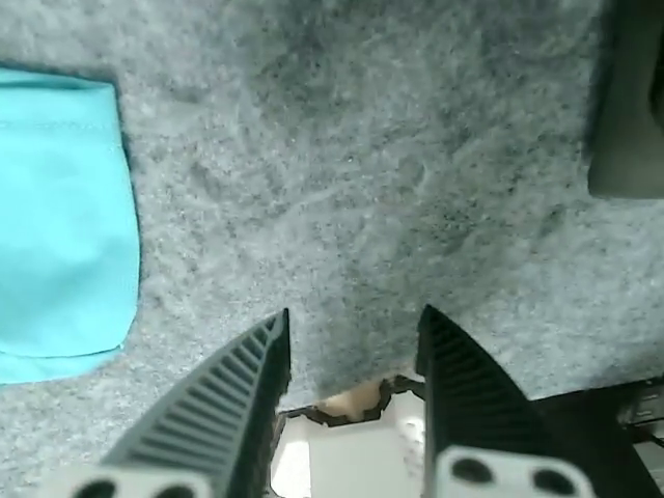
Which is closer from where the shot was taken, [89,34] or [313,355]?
[89,34]

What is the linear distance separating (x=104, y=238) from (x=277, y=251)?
58mm

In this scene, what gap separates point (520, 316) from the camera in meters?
0.208

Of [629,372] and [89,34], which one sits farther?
[629,372]

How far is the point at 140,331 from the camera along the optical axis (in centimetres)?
19.1

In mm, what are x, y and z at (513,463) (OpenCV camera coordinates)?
(29, 34, 74)

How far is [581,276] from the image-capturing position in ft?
0.640

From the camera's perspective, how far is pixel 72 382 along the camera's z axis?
20.9cm

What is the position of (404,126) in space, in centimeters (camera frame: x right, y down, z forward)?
(2.3, -3.9, 14.6)

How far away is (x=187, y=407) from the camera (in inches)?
3.59

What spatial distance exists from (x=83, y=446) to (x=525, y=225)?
0.238 metres

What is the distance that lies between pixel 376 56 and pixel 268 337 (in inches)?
3.27

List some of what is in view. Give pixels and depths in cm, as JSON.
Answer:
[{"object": "teal shirt", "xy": [57, 218], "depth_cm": 14.9}]

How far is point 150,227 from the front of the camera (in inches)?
6.33

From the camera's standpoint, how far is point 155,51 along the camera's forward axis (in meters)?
0.127

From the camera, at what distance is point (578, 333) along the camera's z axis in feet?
0.718

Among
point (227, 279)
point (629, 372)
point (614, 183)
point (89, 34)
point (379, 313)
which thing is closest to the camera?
point (89, 34)

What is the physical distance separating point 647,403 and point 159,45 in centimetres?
29.2
